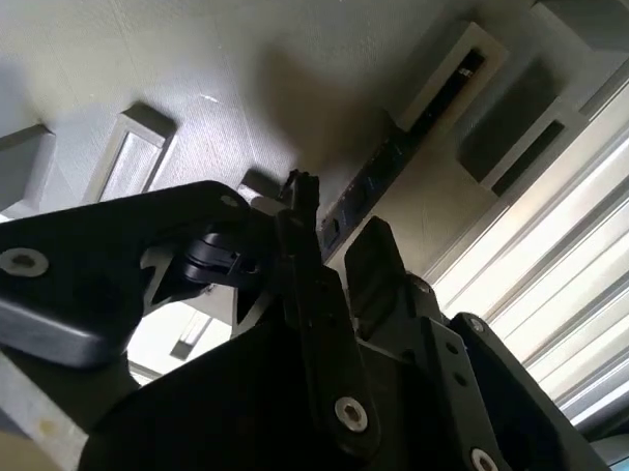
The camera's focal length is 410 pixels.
(1) Tell me the distance from the viewpoint to the surface at column 400, row 33.
Solution: 13.5 centimetres
(2) For this image, is the camera closer to the surface at column 317, row 360 or not, when compared with the surface at column 169, row 332?
Solution: Yes
(3) Depth of the surface at column 475, row 347 from the viewer?
Solution: 10.0 centimetres
(4) I'm checking: the surface at column 313, row 400 further than 10 centimetres from the camera?
Solution: No
(5) What is the distance between the camera and the surface at column 12, row 292?
Solution: 6.3 centimetres
